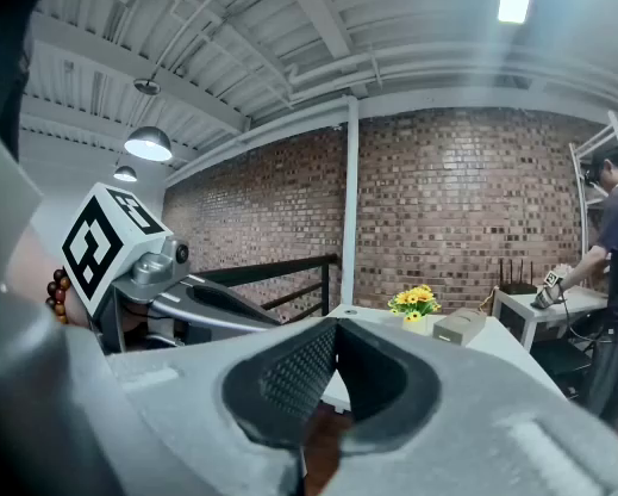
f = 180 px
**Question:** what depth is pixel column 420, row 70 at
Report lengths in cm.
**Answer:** About 90.6 centimetres

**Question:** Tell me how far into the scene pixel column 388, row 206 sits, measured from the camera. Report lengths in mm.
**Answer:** About 1411 millimetres

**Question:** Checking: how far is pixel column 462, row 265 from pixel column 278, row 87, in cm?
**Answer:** About 272.1 centimetres

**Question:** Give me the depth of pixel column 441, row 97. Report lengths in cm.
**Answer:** About 105.5 centimetres

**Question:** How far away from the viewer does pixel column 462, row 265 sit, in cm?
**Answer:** About 110.9 centimetres

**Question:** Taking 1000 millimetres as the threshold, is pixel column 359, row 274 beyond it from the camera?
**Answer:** Yep

